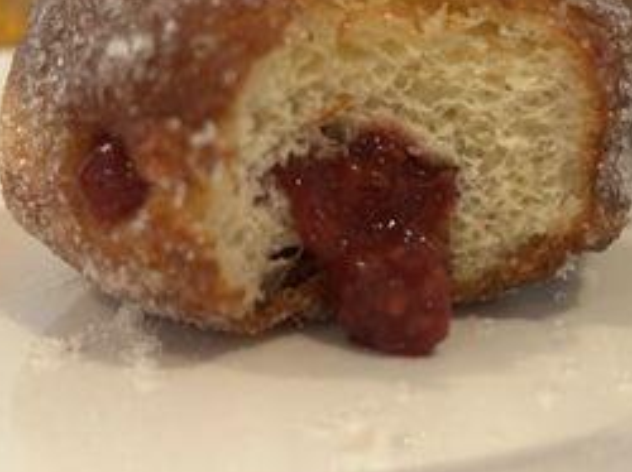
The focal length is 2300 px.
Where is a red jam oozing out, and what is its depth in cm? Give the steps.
Position in the image: (377, 238)
Edges: (347, 147), (418, 354)
Apparent size = √((418 - 347)² + (354 - 147)²) = 219 px
Physical size ≈ 2.7 cm
Distance from the camera = focal length × physical size / apparent size = 2300 × 2.7 / 219 = 28.4 cm
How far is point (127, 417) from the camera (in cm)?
26.0
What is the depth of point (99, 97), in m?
0.275
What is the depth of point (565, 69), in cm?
28.7
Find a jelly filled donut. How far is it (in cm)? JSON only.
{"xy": [319, 122], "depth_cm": 27.9}
